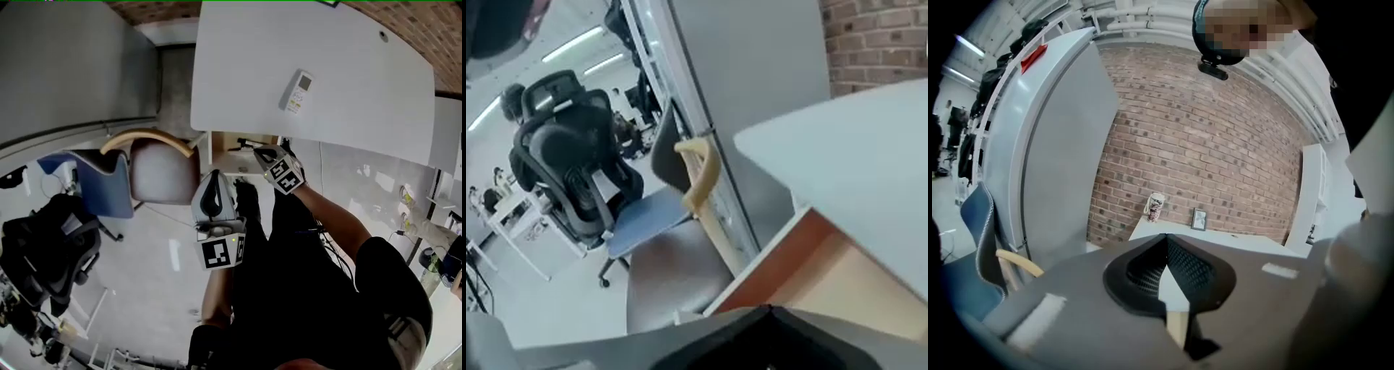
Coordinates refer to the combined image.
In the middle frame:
(1) is the camera less than 70 centimeters away from the surface at <626, 176>
Solution: no
(2) Which has the larger depth value, the surface at <783, 251> or the surface at <734, 119>?
Solution: the surface at <734, 119>
(3) Does the camera see the surface at <628, 312> at a greater distance than the surface at <827, 91>?
Solution: no
